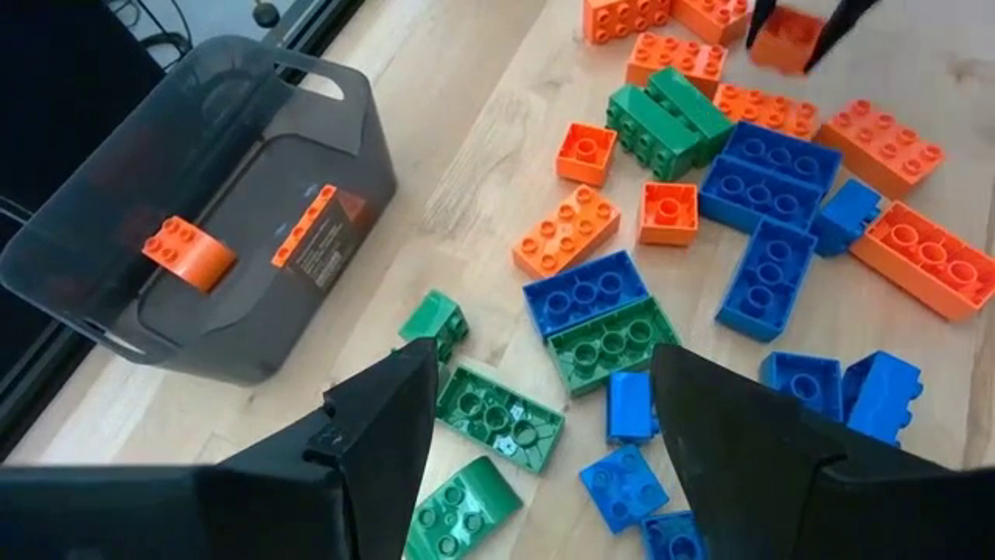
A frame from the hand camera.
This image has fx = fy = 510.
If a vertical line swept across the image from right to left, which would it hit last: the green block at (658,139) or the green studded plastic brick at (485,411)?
The green studded plastic brick
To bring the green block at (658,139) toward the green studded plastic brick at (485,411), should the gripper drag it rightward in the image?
No
